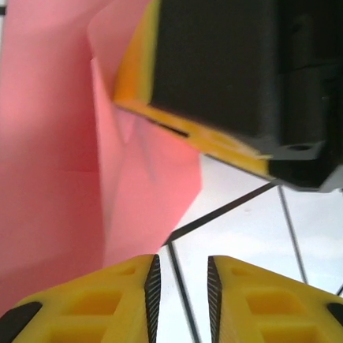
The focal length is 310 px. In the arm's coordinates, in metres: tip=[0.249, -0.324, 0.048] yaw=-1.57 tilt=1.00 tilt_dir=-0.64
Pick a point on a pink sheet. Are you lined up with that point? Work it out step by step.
Pink sheet: pixel (47, 162)
Going straight down, the gripper lands at: (117, 263)
Error right in the image ≈ -0.031 m
Error up in the image ≈ 0.035 m
Image right, in the arm's axes = (cos(yaw), sin(yaw)) = (cos(-1.57), sin(-1.57)) = (0.001, -1.000)
Image up, in the arm's axes = (-sin(yaw), cos(yaw)) = (1.000, 0.001)
Move = error right × image right + error up × image up = -0.031 × (0.001, -1.000) + 0.035 × (1.000, 0.001) = (0.035, 0.031) m
Goal = tip + move = (0.249, -0.324) + (0.035, 0.031) = (0.284, -0.293) m
Length of the move = √(0.035² + 0.031²) = 0.047 m
Lined up (within 0.02 m)? 0.047 ≥ 0.02, so no
